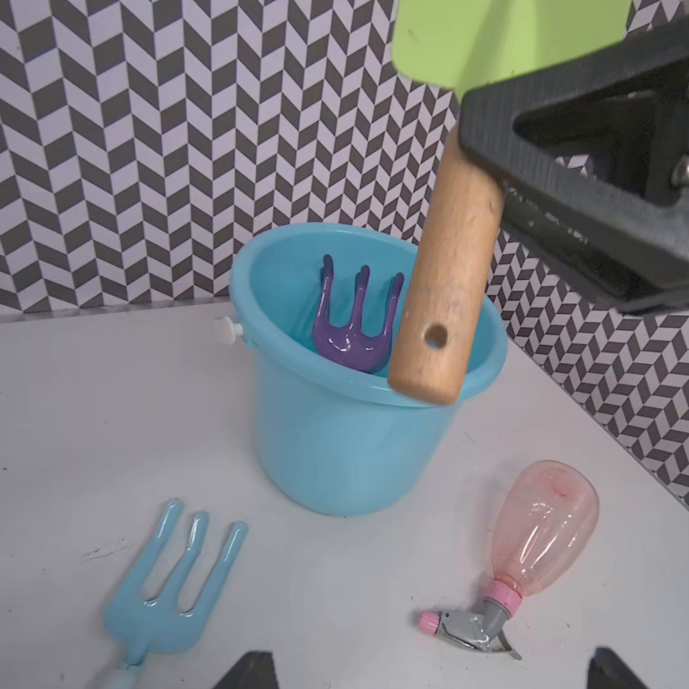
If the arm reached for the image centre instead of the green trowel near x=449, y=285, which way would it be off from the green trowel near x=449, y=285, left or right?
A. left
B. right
A
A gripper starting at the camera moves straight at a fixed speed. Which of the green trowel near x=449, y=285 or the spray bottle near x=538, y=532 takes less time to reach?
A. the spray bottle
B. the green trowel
B
